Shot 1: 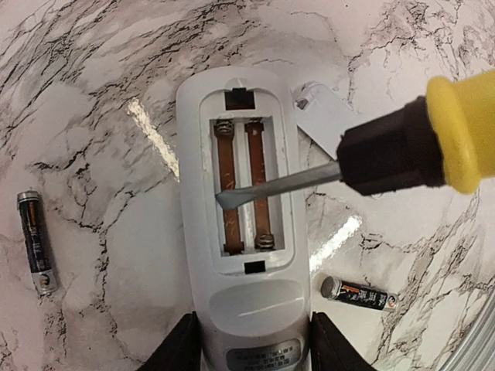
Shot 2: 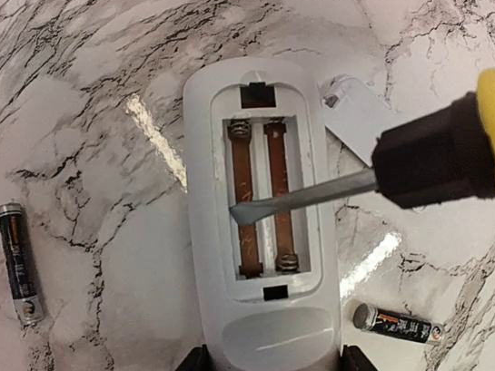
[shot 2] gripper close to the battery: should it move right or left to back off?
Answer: right
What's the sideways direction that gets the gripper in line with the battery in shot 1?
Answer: left
